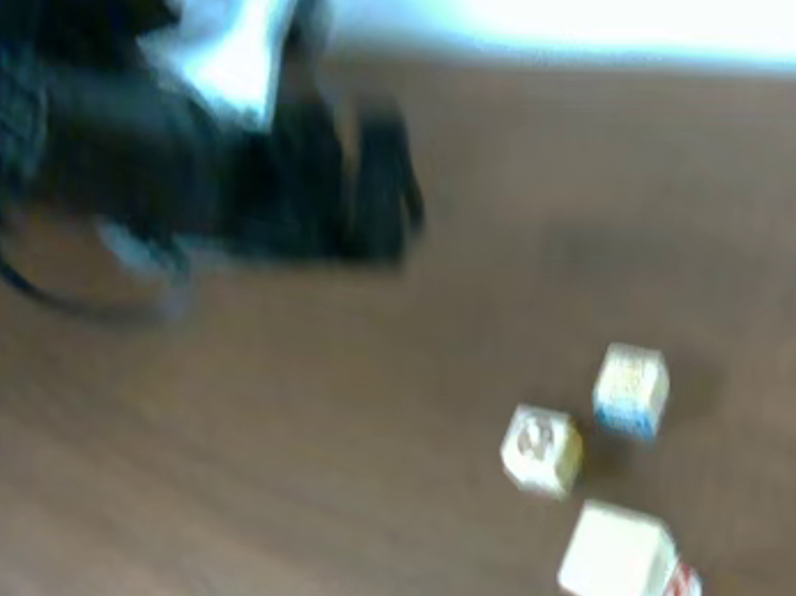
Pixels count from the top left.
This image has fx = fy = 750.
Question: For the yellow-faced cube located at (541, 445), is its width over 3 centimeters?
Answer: Yes

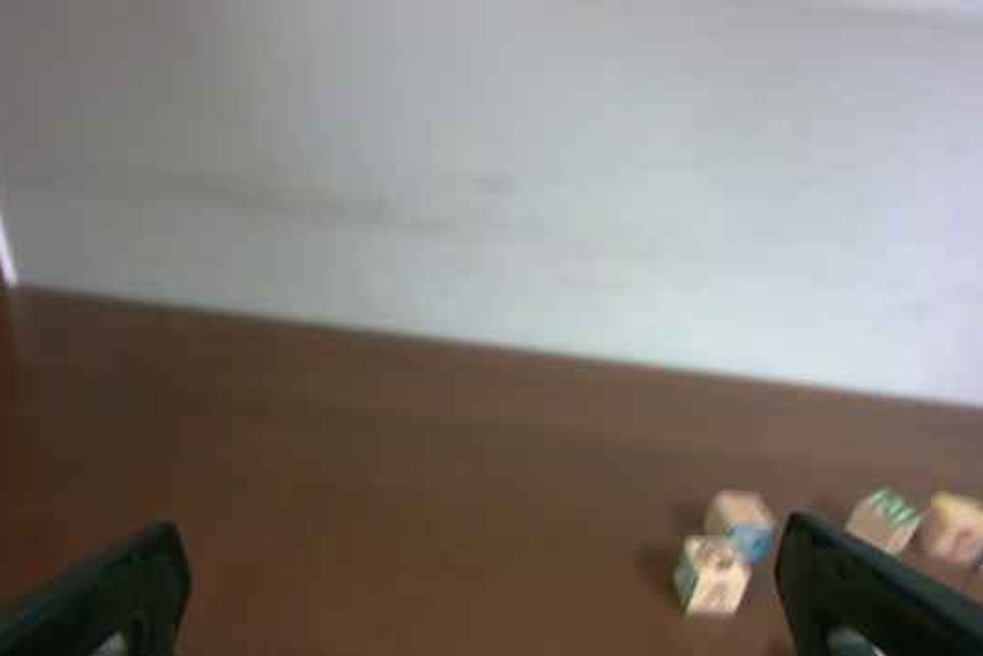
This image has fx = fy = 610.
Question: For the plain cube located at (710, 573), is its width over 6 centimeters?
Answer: No

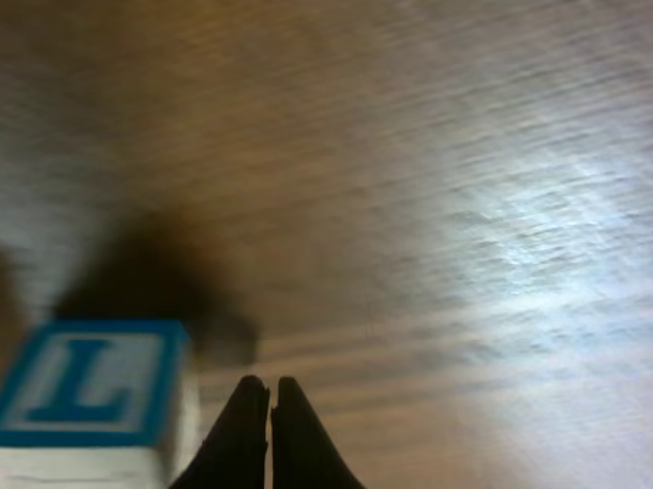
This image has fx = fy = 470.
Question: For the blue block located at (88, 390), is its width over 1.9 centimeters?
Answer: Yes

